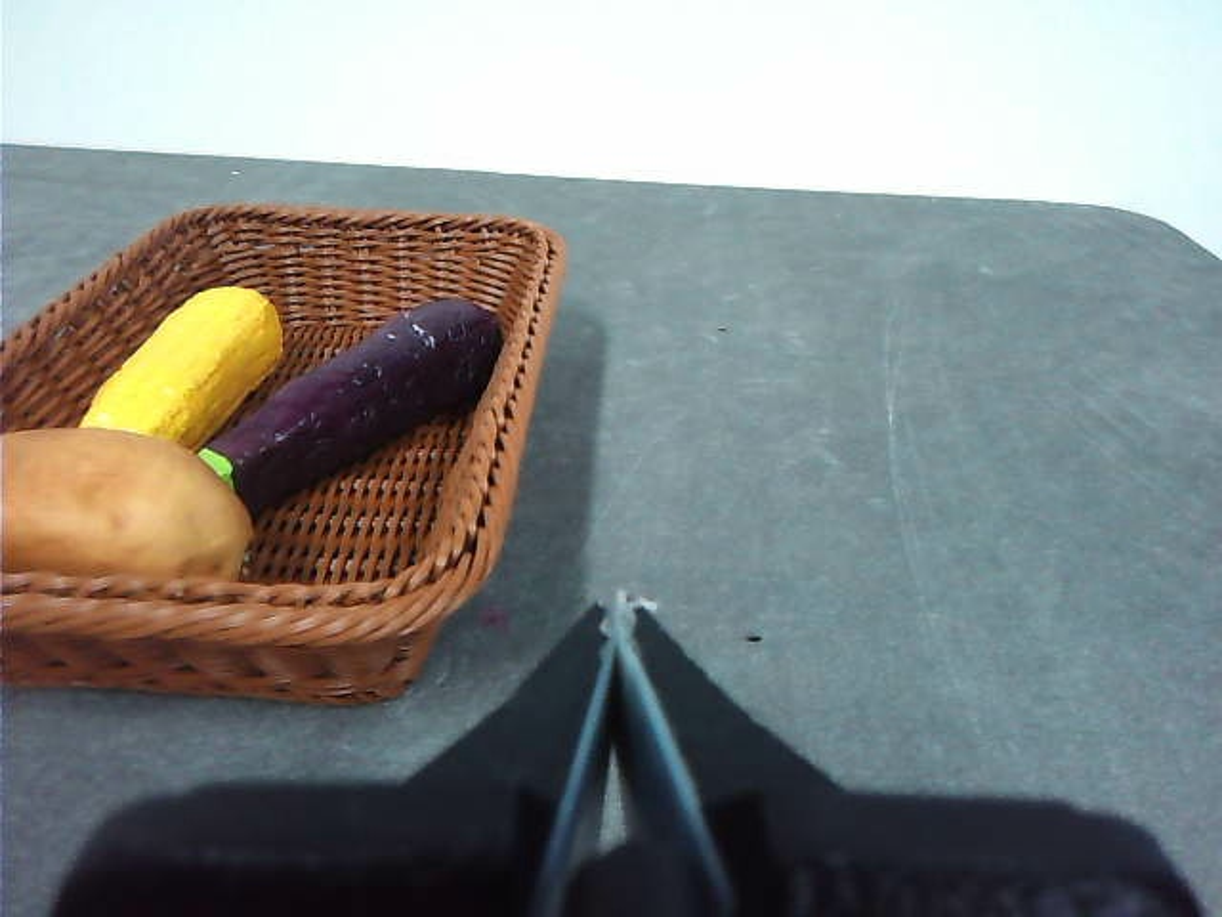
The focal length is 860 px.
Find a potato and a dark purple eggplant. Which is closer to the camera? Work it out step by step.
Potato: at (115, 505), depth: about 23.3 cm
Dark purple eggplant: at (354, 402), depth: about 32.8 cm
Depths: 23.3 < 32.8
Closer: potato
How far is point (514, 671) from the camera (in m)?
0.277
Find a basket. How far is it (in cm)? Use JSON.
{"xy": [449, 545], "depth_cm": 22.6}
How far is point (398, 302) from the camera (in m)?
0.442
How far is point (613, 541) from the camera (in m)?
0.334
